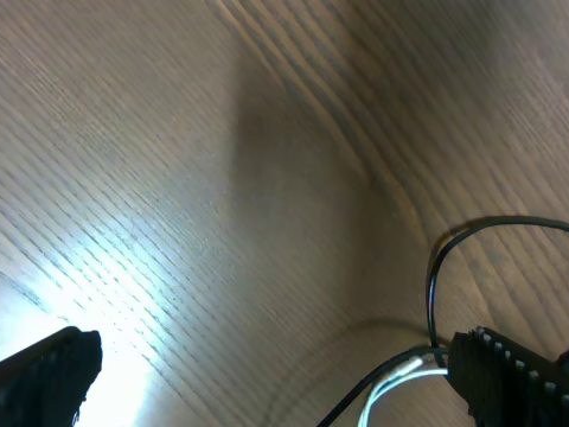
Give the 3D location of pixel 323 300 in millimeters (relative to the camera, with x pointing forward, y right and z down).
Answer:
(250, 25, 56)

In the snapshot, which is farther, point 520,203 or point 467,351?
point 520,203

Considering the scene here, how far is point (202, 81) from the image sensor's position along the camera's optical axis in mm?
223

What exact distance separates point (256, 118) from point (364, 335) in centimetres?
15.7

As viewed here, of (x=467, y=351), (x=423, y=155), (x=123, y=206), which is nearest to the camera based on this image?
(x=467, y=351)

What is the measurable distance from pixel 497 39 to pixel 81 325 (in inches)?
12.49

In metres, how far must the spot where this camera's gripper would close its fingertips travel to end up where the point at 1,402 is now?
0.055

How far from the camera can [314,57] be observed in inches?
9.16

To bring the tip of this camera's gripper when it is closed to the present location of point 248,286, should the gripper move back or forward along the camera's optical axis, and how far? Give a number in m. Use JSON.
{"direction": "forward", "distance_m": 0.146}

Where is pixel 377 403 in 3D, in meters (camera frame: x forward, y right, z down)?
(0.265, 0.064, 0.131)

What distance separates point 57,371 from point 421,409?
26.0cm

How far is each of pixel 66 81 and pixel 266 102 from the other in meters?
0.112

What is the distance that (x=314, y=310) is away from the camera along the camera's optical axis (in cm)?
25.0

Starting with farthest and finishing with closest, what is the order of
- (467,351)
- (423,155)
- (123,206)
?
(423,155) > (123,206) > (467,351)

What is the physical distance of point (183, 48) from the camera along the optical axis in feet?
0.721

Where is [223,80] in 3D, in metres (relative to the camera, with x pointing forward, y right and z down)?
(0.225, -0.036, -0.078)

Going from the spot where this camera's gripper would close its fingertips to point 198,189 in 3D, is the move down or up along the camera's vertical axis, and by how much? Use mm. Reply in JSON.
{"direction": "up", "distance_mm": 48}

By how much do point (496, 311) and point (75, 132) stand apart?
29.7 cm

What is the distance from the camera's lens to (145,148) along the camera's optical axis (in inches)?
8.75

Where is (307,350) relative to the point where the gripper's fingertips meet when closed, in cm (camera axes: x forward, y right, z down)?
(15.7, 1.7, 5.6)

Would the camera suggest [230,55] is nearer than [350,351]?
Yes

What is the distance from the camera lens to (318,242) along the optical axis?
0.245m

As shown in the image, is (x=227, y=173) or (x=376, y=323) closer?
(x=227, y=173)

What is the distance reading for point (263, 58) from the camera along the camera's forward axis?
228 millimetres

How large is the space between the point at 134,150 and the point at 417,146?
17.5cm

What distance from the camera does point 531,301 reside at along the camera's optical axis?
0.276 metres

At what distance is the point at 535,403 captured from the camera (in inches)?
2.84
